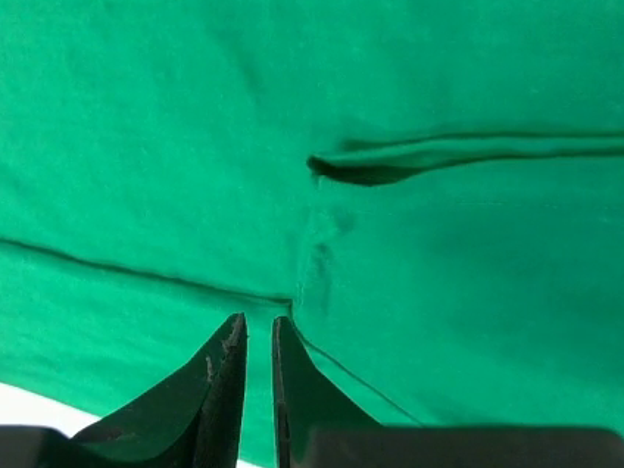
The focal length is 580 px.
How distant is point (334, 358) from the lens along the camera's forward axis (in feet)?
0.78

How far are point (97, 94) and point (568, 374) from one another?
0.668 feet

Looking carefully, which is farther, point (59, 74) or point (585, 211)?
point (59, 74)

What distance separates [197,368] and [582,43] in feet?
0.42

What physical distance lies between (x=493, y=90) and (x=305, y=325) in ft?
0.38

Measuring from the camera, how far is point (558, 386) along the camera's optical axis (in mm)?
202

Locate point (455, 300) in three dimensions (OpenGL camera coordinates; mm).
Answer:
(50, -23, -203)

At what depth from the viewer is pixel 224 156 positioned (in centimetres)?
21.6

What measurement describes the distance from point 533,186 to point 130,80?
0.15 metres

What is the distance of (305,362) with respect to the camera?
4.26 inches

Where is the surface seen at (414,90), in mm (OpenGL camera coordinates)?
(31, 43, -178)

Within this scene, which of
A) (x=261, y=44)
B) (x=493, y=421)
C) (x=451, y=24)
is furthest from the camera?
(x=493, y=421)

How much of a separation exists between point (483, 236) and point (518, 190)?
19mm

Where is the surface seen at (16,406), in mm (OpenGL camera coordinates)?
(-201, -118, -378)

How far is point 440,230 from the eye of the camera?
0.19m

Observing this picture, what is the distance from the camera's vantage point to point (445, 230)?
0.19 m

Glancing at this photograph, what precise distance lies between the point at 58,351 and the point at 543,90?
0.28 metres

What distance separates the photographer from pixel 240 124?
0.681 feet

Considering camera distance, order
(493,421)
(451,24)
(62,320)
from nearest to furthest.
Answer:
(451,24) → (493,421) → (62,320)

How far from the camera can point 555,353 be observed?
0.645 ft

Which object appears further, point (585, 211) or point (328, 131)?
point (328, 131)

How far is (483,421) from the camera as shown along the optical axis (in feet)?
0.72
